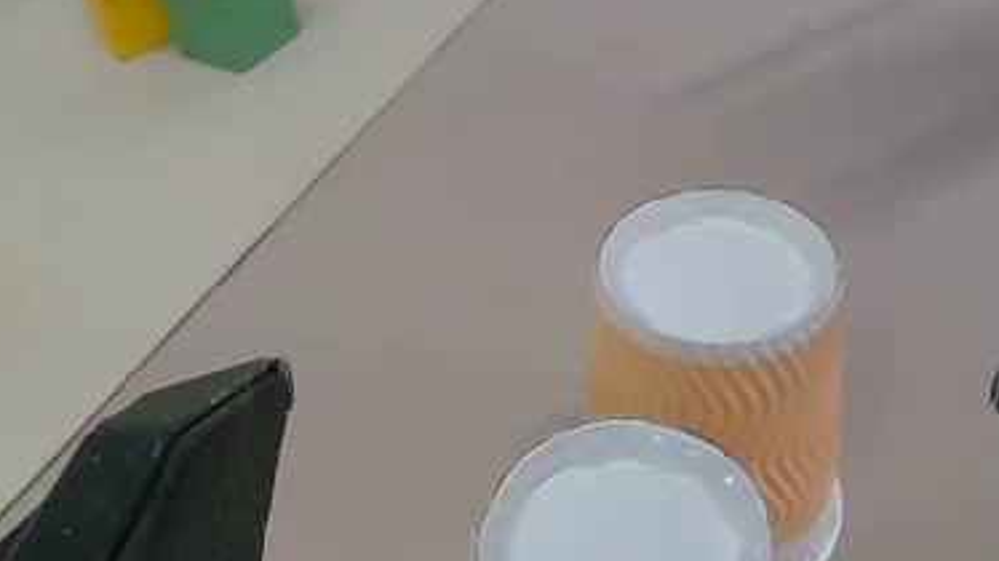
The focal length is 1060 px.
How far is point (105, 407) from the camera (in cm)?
32.2
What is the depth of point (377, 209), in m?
0.381
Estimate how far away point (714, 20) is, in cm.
45.7
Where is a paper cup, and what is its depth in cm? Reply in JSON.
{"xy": [717, 343], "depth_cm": 21.3}
